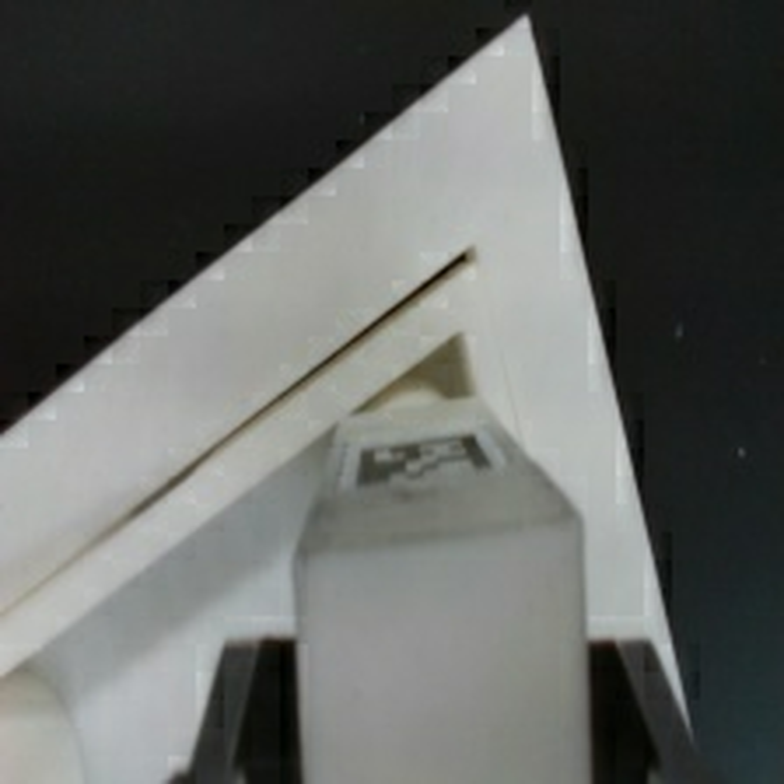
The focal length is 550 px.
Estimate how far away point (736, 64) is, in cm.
14.4
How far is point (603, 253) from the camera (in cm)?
14.7
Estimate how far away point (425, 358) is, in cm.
12.5
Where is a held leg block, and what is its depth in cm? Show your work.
Position in the image: (435, 596)
Endpoints: (295, 599), (582, 589)
Size in the image = √((582 − 295)² + (599 − 589)²) = 287 px
Physical size ≈ 3.1 cm
Distance from the camera = focal length × physical size / size in the image = 550 × 3.1 / 287 = 5.9 cm
